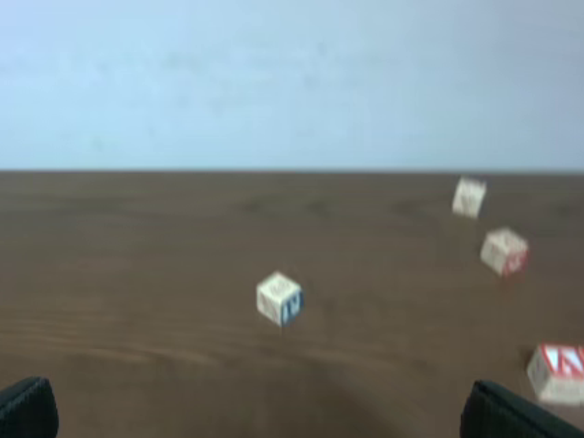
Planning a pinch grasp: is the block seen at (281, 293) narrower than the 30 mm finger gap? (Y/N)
N
